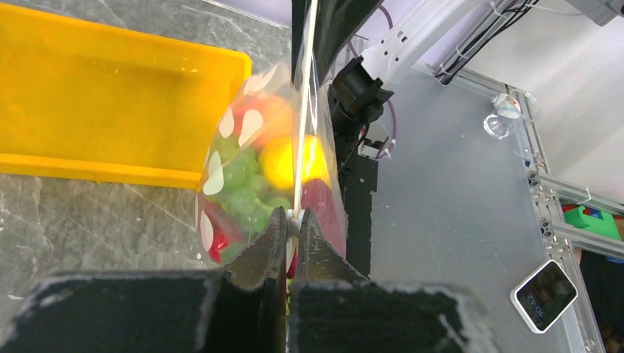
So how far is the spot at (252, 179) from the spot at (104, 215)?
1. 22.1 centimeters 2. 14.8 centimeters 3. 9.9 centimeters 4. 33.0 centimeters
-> 4
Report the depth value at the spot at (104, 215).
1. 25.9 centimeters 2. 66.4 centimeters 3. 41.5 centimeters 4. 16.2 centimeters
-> 3
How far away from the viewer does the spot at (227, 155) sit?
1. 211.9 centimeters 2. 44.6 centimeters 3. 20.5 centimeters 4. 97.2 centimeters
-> 3
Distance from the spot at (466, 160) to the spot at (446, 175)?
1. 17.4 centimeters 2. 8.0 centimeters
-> 2
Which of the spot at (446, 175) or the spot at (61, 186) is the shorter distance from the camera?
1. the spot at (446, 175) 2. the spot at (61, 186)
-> 2
